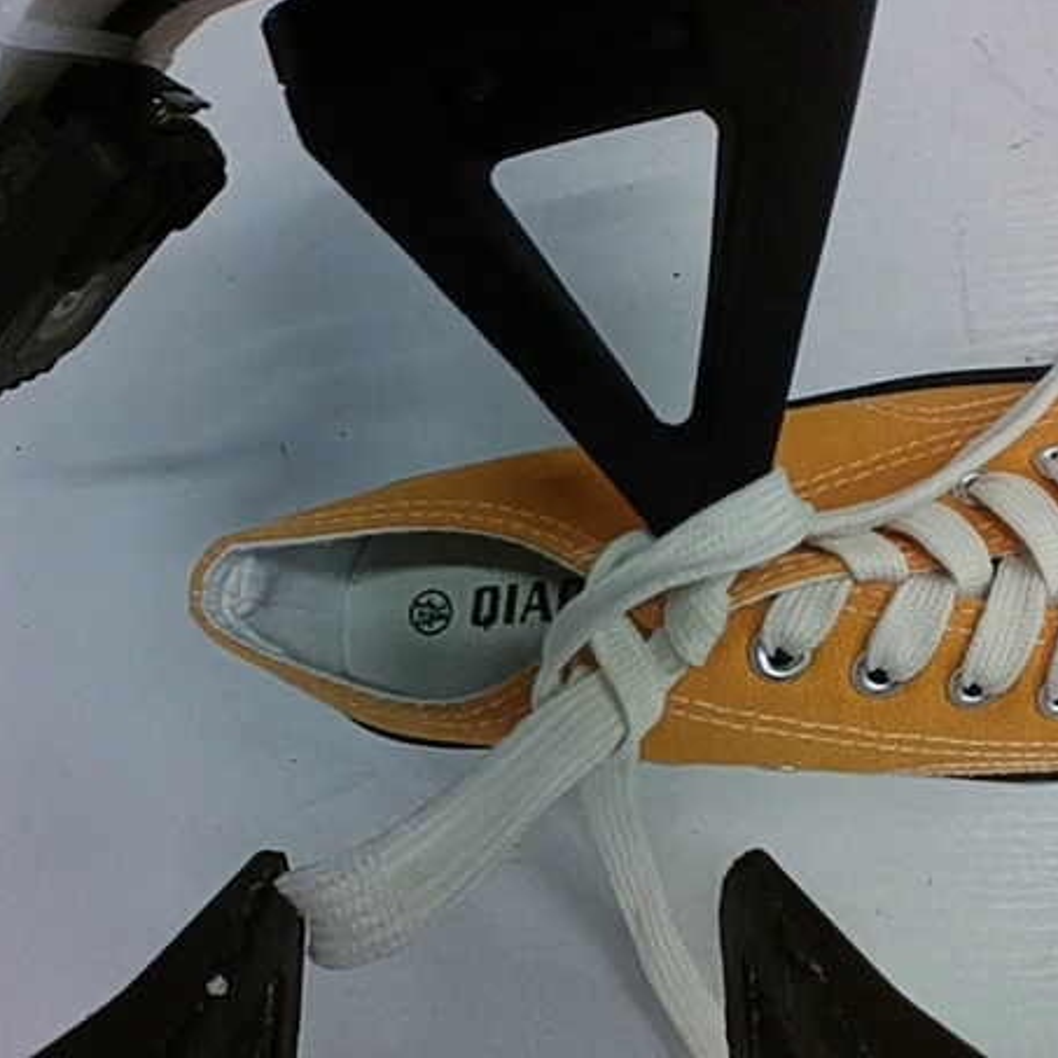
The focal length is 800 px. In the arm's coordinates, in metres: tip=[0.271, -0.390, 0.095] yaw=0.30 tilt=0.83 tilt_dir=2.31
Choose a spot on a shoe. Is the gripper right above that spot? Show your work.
Shoe: pixel (989, 573)
Where the gripper would land: (522, 885)
Offset right in the picture: about 0.065 m
Offset up in the picture: about 0.041 m
Picture right, in the arm's axes = (cos(yaw), sin(yaw)) = (cos(0.30), sin(0.30)) = (0.955, 0.296)
Picture up, in the arm's axes = (-sin(yaw), cos(yaw)) = (-0.296, 0.955)
Move = offset right * picture right + offset up * picture up = 0.065 * (0.955, 0.296) + 0.041 * (-0.296, 0.955) = (0.050, 0.058) m
Target = tip + move = (0.271, -0.390) + (0.050, 0.058) = (0.321, -0.332) m
Length of the move = sqrt(0.050^2 + 0.058^2) = 0.077 m
Lined up (within 0.02 m)? 0.077 >= 0.02, so no
